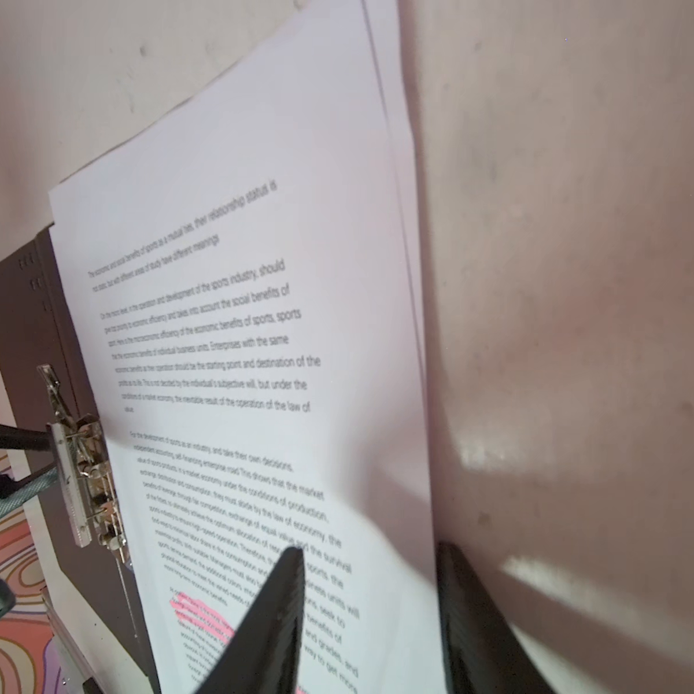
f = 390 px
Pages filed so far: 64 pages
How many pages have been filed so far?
64 pages
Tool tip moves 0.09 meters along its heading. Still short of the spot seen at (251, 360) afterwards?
no
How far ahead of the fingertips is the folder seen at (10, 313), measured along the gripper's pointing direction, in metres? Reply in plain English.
Estimated 0.245 meters.
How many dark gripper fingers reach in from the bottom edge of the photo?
Two
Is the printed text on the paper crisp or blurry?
Somewhat blurry
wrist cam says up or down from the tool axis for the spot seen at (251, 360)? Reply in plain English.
Move up in the image.
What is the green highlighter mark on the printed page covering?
The highlighter mark on the page is pink, not green, and it covers some lines of text.
